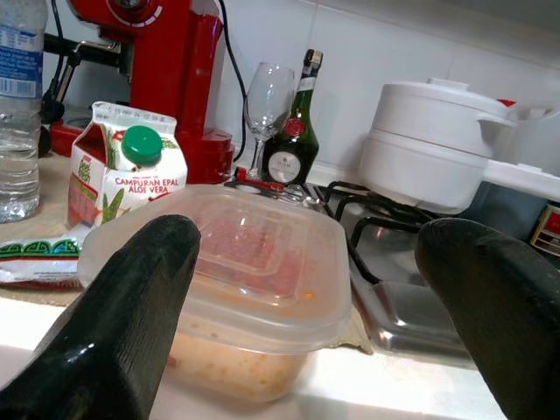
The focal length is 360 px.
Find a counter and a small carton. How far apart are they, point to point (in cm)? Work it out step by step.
Counter: pixel (367, 389), depth ~ 20.0 cm
Small carton: pixel (122, 174), depth ~ 25.1 cm
Offset across the image ~ 20.4 cm
Depth offset = 25.1 - 20.0 = 5.1 cm
Total distance = sqrt(offset across the image**2 + depth offset**2) = sqrt(20.4**2 + 5.1**2) = 21.0 cm
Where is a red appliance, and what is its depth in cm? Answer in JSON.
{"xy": [162, 61], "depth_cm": 46.4}
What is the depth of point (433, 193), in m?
0.497
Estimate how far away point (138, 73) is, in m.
0.468
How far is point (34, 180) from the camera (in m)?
0.288
